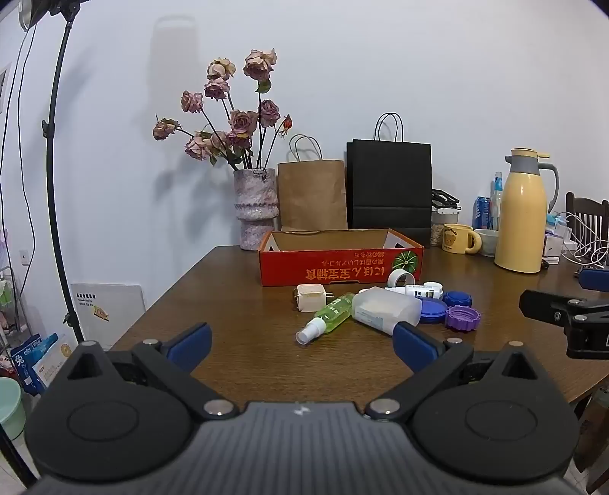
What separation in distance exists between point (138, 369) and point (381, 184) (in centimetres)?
81.0

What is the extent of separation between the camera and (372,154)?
2.560ft

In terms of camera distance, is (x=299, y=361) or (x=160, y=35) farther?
(x=160, y=35)

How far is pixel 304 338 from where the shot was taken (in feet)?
1.102

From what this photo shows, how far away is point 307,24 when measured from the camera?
753mm

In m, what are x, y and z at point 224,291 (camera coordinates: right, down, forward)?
(-0.150, 0.073, 0.528)

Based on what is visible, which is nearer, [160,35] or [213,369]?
[213,369]

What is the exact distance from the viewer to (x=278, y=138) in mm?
862

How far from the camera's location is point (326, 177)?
0.838 m

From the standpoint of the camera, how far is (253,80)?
0.809 m

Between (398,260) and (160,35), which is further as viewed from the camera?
(160,35)

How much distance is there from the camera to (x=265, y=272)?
540 mm

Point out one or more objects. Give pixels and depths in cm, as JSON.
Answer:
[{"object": "desk", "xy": [236, 354], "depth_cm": 32.8}, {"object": "red box", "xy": [340, 262], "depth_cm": 53.8}]

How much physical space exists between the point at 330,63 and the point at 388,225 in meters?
0.579

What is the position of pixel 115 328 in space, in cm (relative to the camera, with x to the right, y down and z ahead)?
(-81.7, 32.7, 101.5)

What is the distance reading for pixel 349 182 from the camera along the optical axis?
2.773 ft

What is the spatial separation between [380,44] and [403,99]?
0.226 meters

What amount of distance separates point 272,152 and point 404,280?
585 millimetres
